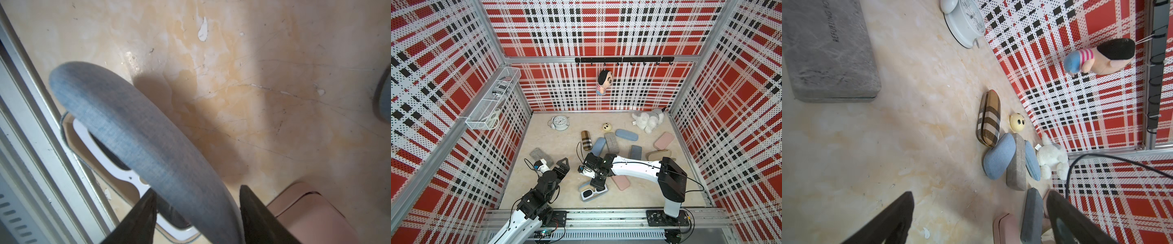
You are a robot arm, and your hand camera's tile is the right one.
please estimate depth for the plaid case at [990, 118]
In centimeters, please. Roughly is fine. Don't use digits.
thirty-three centimetres
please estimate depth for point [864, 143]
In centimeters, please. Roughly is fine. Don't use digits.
seventeen centimetres
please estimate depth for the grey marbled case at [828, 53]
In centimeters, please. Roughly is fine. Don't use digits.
thirteen centimetres
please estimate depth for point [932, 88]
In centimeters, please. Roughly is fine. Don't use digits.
twenty-seven centimetres
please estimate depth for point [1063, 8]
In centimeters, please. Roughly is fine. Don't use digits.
forty-five centimetres
